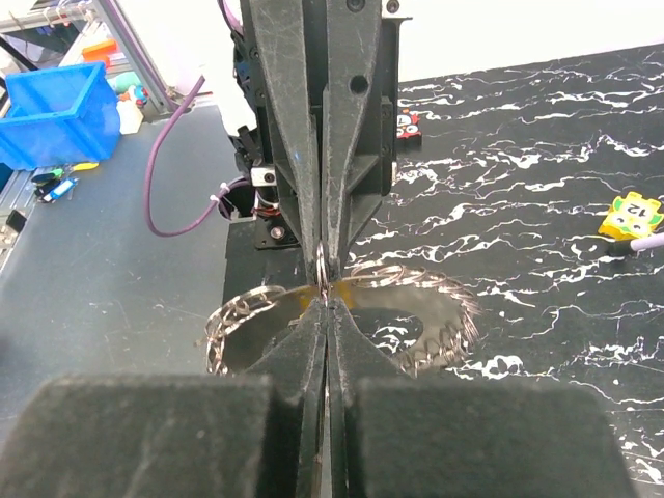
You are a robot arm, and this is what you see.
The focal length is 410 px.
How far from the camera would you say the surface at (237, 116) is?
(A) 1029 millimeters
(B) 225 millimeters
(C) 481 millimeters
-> C
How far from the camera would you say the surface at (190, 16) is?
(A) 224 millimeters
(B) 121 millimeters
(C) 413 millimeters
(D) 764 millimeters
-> C
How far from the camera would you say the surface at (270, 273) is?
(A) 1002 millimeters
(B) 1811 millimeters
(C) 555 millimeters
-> C
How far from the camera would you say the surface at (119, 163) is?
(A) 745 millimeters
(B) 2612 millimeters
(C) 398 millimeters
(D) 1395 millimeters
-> A
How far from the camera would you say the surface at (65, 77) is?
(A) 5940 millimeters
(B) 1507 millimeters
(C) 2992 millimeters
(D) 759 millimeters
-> D
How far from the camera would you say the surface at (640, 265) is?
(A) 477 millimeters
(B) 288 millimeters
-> A
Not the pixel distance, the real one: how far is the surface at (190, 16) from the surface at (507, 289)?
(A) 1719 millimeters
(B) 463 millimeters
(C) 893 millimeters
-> B
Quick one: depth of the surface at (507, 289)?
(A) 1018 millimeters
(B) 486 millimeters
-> B
